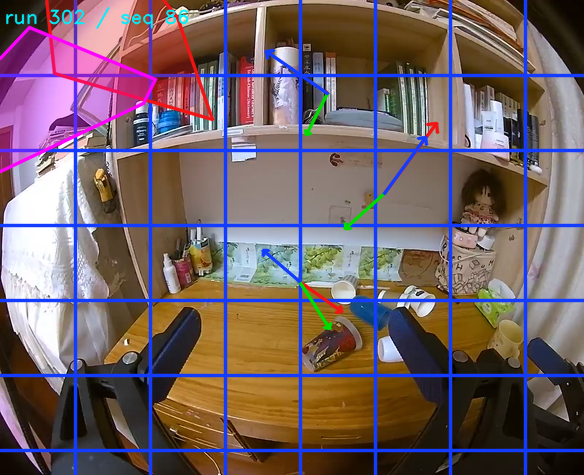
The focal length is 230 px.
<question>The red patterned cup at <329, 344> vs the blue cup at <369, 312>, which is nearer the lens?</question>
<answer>The red patterned cup</answer>
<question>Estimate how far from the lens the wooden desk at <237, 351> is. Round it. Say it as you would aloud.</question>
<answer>Forty-six centimetres</answer>
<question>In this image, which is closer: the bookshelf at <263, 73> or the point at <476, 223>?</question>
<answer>The bookshelf at <263, 73></answer>
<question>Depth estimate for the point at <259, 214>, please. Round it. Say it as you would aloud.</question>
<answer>Seventy-four centimetres</answer>
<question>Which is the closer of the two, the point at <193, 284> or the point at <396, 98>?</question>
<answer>The point at <396, 98></answer>
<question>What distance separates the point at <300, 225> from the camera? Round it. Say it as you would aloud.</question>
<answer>Seventy-four centimetres</answer>
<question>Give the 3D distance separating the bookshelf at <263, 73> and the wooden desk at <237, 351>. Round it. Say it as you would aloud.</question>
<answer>Fifty-seven centimetres</answer>
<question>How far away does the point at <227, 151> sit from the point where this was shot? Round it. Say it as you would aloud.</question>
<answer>Sixty-six centimetres</answer>
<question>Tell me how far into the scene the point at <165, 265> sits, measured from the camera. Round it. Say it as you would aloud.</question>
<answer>Sixty-two centimetres</answer>
